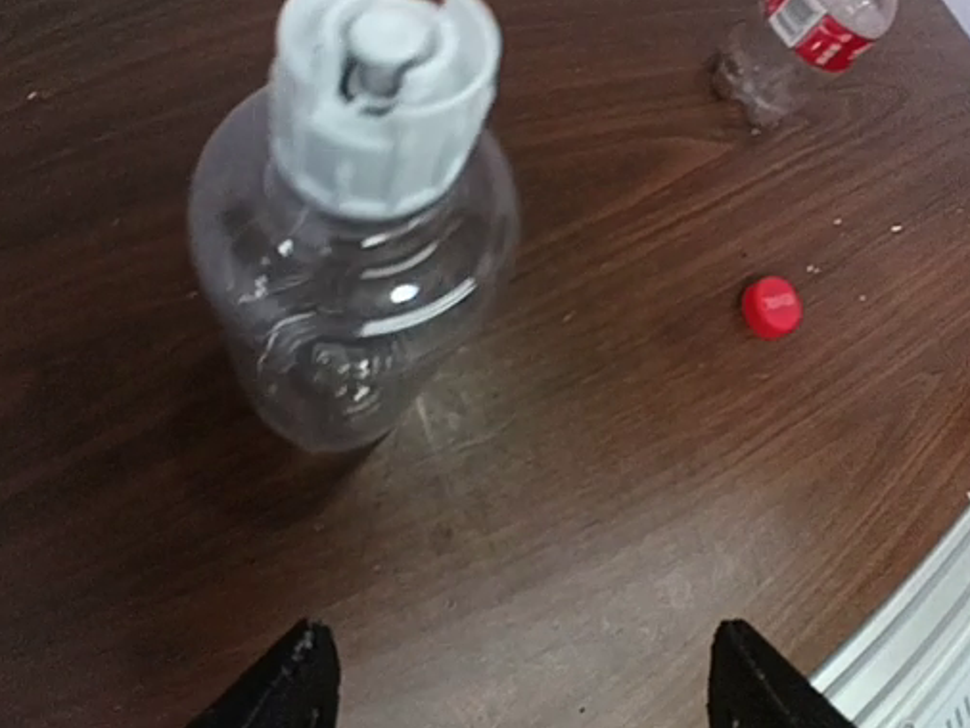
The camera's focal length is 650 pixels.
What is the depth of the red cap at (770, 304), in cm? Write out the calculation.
True size ~ 3.0 cm
Edges: (758, 280), (785, 333)
Size in the image = sqrt((785 - 758)**2 + (333 - 280)**2) = 59 px
Depth = focal length * true size / size in the image = 650 * 3.0 / 59 = 33.1 cm
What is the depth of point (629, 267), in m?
0.30
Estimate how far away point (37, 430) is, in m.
0.20
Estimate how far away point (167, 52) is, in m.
0.26
